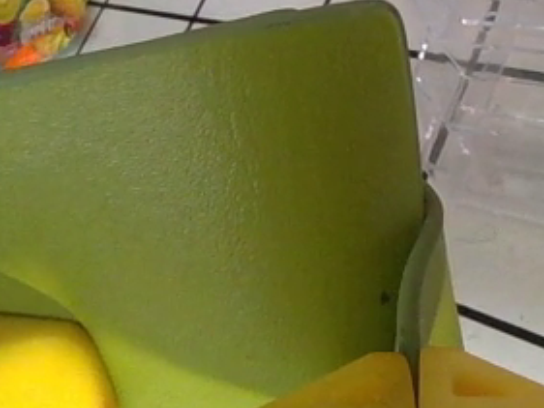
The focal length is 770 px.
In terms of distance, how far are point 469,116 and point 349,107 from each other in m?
0.231

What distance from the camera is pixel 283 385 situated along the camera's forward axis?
10.6 cm

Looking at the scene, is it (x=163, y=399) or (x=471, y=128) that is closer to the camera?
(x=163, y=399)

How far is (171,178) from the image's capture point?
0.098 metres

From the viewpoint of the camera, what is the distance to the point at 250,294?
10.1 cm

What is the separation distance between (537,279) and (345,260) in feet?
0.633

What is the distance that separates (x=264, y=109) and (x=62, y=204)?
30 millimetres

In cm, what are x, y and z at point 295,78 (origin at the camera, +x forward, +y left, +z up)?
(9.2, -0.3, 1.5)

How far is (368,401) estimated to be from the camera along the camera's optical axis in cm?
7.9

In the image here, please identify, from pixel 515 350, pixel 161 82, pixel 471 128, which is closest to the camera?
pixel 161 82

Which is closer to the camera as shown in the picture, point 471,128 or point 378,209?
point 378,209

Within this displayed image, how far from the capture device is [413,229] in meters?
0.102

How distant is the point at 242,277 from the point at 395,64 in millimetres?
33

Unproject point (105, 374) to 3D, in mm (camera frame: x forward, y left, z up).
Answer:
(114, 22, -23)

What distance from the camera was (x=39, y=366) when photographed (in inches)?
4.29

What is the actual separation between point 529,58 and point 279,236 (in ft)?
0.780

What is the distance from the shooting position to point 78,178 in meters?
0.101

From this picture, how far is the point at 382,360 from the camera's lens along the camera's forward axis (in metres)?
0.088

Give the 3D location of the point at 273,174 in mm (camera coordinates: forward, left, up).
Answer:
(95, 0, 4)

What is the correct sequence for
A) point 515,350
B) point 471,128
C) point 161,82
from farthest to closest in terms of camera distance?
1. point 471,128
2. point 515,350
3. point 161,82

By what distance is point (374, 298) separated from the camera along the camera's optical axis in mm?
102
